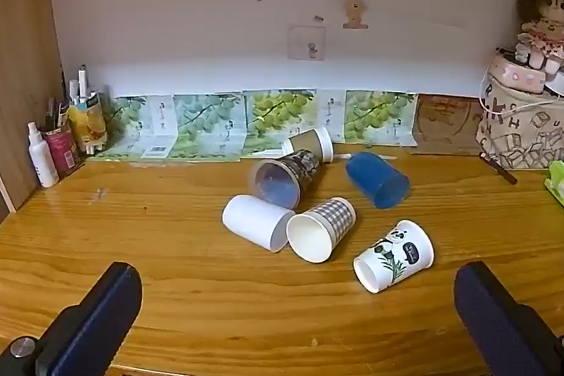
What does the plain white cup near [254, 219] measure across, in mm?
57
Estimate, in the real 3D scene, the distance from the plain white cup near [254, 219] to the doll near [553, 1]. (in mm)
671
